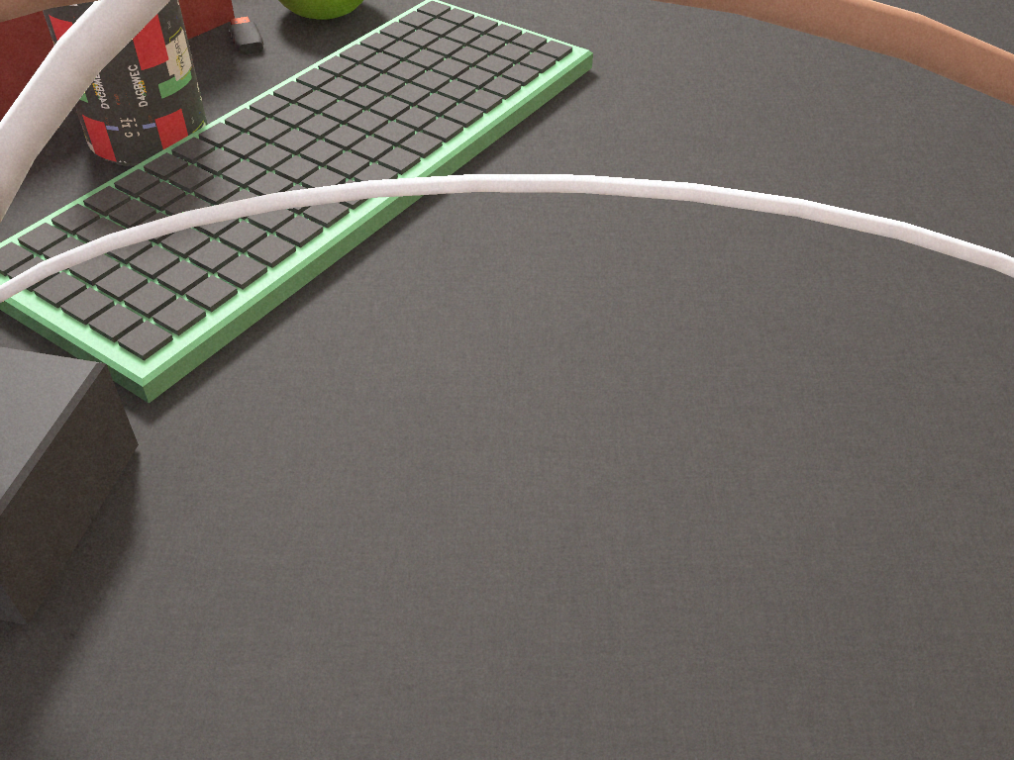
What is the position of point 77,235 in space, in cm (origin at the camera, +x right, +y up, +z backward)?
(-20.6, 7.0, -46.5)

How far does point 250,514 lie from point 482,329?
0.450 feet

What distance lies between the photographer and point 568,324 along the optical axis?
450 millimetres

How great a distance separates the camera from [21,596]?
329 millimetres

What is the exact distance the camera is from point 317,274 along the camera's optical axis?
18.43 inches

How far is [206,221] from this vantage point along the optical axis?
24.7 cm

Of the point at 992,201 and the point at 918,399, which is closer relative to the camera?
the point at 918,399

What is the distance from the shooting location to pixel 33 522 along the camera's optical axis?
0.329 m

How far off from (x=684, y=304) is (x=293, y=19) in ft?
1.218

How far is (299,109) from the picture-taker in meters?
0.547

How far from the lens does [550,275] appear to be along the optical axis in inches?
18.67

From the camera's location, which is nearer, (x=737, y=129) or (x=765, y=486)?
(x=765, y=486)

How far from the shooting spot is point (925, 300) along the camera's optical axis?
46.5 centimetres

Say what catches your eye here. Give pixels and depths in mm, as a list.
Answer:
- USB stick (246, 36): 626 mm

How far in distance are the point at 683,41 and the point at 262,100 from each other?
282 millimetres

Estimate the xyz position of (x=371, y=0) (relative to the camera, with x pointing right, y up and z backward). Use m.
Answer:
(-0.095, 0.268, -0.684)

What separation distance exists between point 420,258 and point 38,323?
0.176 meters

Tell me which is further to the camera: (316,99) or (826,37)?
(316,99)
